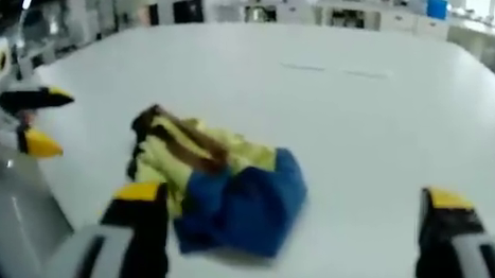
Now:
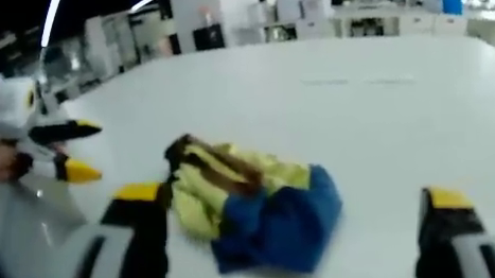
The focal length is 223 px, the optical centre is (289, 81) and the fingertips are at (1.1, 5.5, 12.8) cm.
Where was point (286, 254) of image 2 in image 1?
[249, 236]
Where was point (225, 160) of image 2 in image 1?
[191, 135]
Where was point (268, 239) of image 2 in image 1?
[231, 219]
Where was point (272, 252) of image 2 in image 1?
[235, 233]
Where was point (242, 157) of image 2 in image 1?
[209, 134]
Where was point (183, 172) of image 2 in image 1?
[149, 144]
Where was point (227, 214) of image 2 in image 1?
[190, 192]
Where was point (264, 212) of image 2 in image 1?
[227, 191]
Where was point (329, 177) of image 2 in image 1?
[295, 162]
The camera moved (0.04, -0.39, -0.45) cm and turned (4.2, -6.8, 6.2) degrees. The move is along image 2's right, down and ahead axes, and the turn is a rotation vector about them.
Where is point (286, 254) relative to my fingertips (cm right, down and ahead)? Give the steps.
In image 1: (249, 236)
Lens distortion: too large to triangulate
Depth by eye ≈ 15.1 cm
Right of the camera ≈ -0.2 cm
Down from the camera ≈ 14.9 cm
From the fingertips = (right, down, depth) − fingertips = (-0.2, 14.9, 15.1) − (1.1, 5.5, 12.8) = (-1.3, 9.4, 2.3) cm
Is that point where the fingertips would close? no
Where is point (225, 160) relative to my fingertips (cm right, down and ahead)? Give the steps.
In image 1: (191, 135)
Lens distortion: too large to triangulate
Depth by eye ≈ 24.4 cm
Right of the camera ≈ -7.6 cm
Down from the camera ≈ 9.3 cm
From the fingertips = (right, down, depth) − fingertips = (-7.6, 9.3, 24.4) − (1.1, 5.5, 12.8) = (-8.7, 3.8, 11.6) cm
Is that point where the fingertips would close? no
